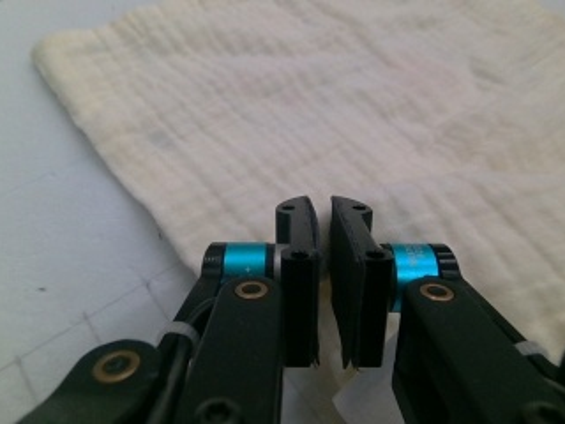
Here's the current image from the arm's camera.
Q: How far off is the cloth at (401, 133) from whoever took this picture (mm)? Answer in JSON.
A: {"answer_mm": 174}
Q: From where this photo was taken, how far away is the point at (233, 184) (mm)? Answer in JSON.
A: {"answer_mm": 136}
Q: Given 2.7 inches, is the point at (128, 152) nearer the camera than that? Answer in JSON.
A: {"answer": false}
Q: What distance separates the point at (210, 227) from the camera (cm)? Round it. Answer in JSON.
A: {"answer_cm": 12}
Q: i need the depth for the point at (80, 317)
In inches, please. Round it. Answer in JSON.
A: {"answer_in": 4}
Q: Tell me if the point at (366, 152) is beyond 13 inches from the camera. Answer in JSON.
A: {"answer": false}
